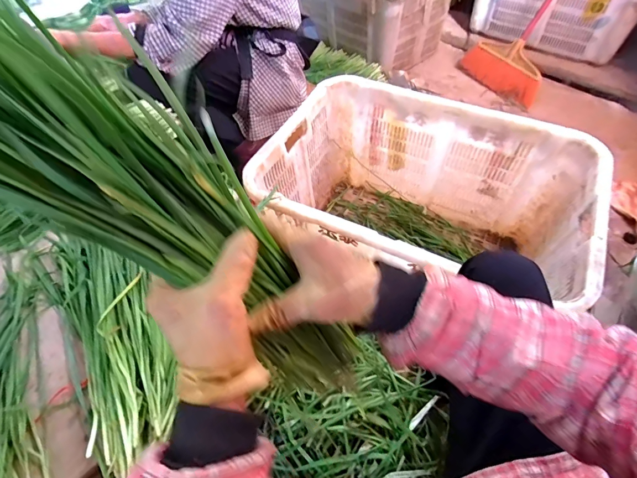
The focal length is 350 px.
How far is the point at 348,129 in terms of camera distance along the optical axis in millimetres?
1011

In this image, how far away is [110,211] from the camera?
0.697 ft

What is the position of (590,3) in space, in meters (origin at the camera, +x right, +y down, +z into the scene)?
(0.947, -0.820, 1.227)

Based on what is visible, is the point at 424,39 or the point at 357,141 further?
the point at 424,39

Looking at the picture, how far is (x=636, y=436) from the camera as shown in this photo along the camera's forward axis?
0.801 feet

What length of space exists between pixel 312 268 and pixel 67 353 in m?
0.433

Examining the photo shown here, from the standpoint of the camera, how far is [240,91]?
92.4 cm

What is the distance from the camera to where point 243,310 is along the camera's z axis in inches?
9.80

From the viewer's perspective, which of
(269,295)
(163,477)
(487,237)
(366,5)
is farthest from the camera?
(366,5)

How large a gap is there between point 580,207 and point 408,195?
45.6 centimetres

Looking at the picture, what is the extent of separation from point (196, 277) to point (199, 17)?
732mm

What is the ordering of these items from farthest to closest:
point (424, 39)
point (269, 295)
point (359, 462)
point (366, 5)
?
point (424, 39)
point (366, 5)
point (359, 462)
point (269, 295)

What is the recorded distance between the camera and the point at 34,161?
0.194m

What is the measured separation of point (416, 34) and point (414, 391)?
136.7cm

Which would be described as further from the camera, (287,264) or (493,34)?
(493,34)

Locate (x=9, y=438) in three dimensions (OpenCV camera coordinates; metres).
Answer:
(-0.360, 0.233, 0.411)

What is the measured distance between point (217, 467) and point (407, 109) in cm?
86.5

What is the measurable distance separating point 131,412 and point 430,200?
36.45 inches

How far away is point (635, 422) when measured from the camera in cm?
24.7

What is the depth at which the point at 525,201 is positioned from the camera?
0.918 metres

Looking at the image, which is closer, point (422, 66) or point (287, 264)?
point (287, 264)

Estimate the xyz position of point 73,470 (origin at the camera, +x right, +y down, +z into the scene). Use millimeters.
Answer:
(-288, 272, 414)

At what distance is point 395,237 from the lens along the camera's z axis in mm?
975
